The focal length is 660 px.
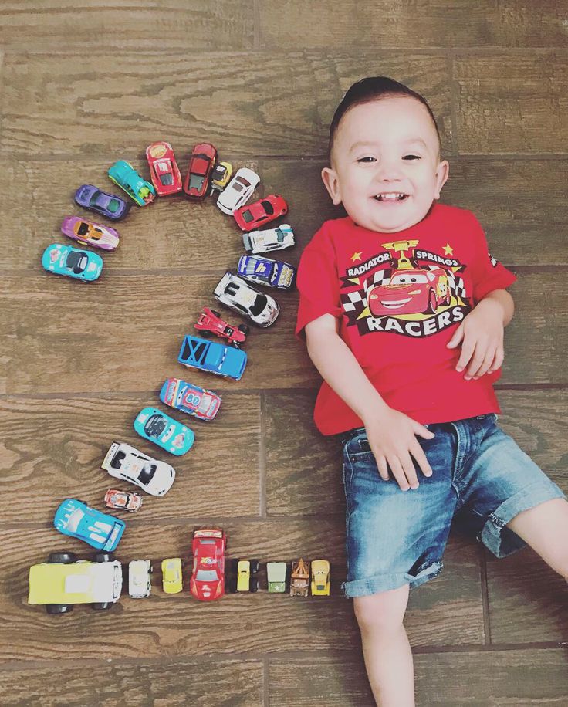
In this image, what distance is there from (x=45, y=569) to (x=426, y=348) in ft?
2.28

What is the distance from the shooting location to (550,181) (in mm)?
1237

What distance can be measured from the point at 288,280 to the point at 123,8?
2.10 ft

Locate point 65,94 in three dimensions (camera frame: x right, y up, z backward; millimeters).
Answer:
(-411, 489, -1243)

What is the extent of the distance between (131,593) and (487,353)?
683 millimetres

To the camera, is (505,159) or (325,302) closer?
(325,302)

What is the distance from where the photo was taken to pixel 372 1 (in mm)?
1290

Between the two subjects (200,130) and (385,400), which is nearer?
(385,400)

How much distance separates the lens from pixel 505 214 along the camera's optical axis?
1222 millimetres

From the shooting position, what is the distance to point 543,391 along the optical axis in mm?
1165

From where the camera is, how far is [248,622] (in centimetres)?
109

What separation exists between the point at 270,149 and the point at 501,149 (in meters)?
0.44

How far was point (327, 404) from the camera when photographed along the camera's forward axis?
1066mm

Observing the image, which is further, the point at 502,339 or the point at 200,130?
the point at 200,130

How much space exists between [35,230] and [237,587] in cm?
72

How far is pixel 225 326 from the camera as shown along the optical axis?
113cm

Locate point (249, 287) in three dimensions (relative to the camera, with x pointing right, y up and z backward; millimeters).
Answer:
(-60, 115, -1145)

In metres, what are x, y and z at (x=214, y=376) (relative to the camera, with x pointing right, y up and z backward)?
(-0.12, -0.04, -1.16)

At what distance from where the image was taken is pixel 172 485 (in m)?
1.12

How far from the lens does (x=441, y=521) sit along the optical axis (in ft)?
3.25

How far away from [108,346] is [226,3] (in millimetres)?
703
